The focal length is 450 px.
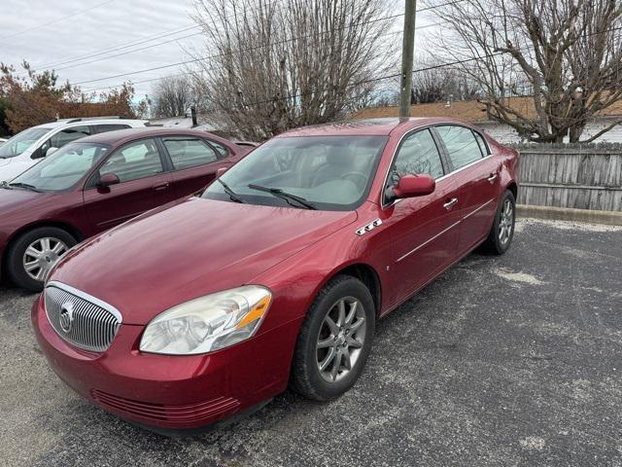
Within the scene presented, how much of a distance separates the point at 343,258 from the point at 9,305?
3549mm

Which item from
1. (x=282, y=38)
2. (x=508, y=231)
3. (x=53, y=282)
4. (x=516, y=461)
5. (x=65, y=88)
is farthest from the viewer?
(x=65, y=88)

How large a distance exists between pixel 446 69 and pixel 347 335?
11332mm

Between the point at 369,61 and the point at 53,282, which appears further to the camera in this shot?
the point at 369,61

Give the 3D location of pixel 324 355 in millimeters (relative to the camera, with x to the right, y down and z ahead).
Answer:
(75, 696, 2566)

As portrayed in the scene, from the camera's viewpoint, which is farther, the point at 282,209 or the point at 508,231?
the point at 508,231

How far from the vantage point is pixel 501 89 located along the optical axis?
11.6m

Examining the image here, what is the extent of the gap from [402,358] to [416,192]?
1.12 meters

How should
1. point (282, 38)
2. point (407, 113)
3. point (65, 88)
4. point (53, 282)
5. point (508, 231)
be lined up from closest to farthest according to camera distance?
point (53, 282) < point (508, 231) < point (407, 113) < point (282, 38) < point (65, 88)

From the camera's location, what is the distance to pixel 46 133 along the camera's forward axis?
8758 mm

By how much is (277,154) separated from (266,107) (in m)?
10.1

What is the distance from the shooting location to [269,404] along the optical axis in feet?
8.53

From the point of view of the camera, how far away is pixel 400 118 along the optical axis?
394 cm

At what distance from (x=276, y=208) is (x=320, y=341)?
926mm

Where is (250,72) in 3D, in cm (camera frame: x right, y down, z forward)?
(-172, -455, 1273)

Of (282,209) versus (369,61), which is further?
(369,61)

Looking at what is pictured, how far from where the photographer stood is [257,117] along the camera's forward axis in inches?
529

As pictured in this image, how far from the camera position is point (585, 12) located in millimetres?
9336

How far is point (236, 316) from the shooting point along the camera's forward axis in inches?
80.4

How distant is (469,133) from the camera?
14.7ft

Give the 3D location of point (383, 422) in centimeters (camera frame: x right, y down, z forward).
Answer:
(39, 102, 242)

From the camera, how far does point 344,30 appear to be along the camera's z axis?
12539 mm

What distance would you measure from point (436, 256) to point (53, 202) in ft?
12.4
